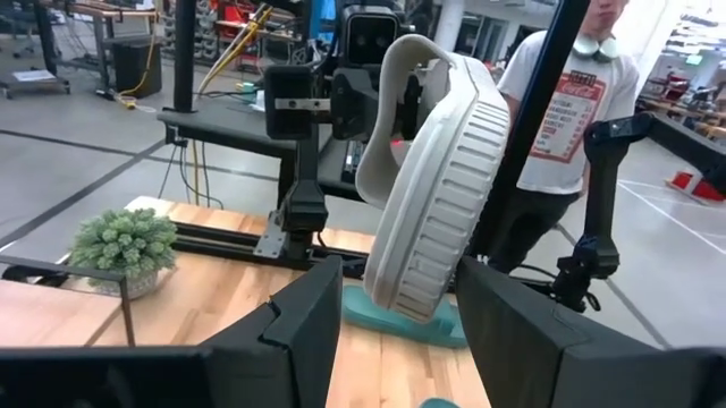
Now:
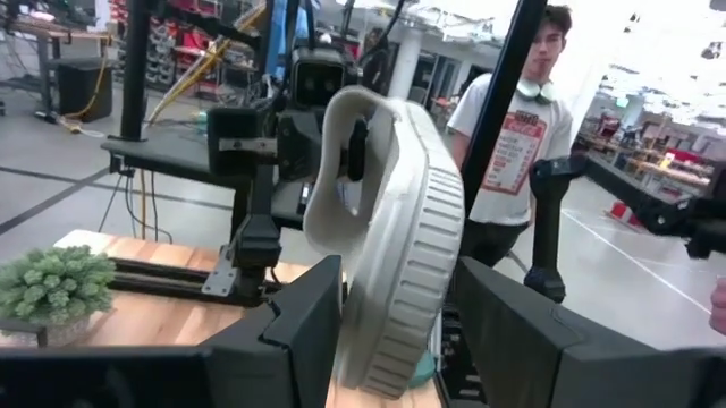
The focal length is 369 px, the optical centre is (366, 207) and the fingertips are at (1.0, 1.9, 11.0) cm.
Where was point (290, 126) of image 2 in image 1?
[344, 83]
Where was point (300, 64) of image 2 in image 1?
[352, 18]
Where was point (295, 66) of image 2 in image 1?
[347, 21]
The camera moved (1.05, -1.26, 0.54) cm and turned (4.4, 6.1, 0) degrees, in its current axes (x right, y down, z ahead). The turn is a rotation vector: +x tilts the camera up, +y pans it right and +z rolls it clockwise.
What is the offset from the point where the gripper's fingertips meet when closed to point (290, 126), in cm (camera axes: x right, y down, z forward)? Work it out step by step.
In image 1: (344, 83)
Lens distortion: small
With the camera's turn undone = (344, 83) rotated by (-4.4, -6.1, 0) degrees = (305, 113)
Parallax in x = 305 - 290 = 15 px
Pixels from centre = 305 - 366 = -61 px
Depth = (focal length · move right - pixels from centre · move ahead) / parallax = (369 · 1.05 - (-61) · 0.54) / 15 = (387.45 - (-32.94)) / 15 = 420.39 / 15 = 28.0 cm
Right of the camera = (x - centre x) · depth / focal length = (290 - 366) · 28.0 / 369 = -5.8 cm
Down from the camera = (y - centre y) · depth / focal length = (126 - 207) · 28.0 / 369 = -6.1 cm
Offset = (right, down, depth) - fingertips = (-5.8, -6.1, 28.0) - (1.0, 1.9, 11.0) = (-6.8, -8.0, 17.0) cm
If I closed now, would that point be between the fingertips? no
